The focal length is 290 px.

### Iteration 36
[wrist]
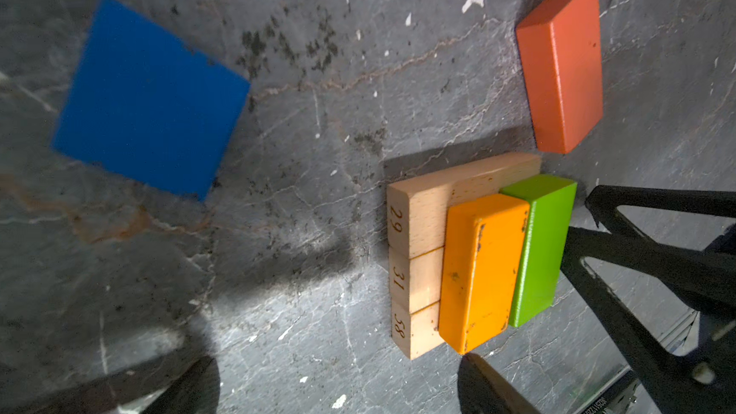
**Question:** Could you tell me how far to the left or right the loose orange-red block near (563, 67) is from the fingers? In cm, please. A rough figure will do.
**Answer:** 9 right


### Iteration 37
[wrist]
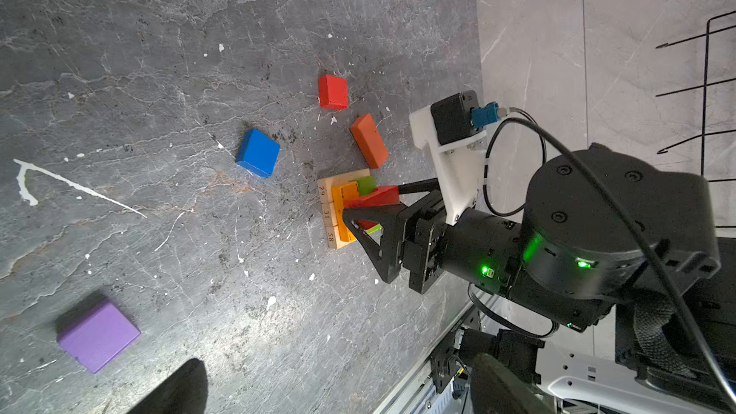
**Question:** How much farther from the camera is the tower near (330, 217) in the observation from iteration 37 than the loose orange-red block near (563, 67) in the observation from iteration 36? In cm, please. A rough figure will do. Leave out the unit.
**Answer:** 20

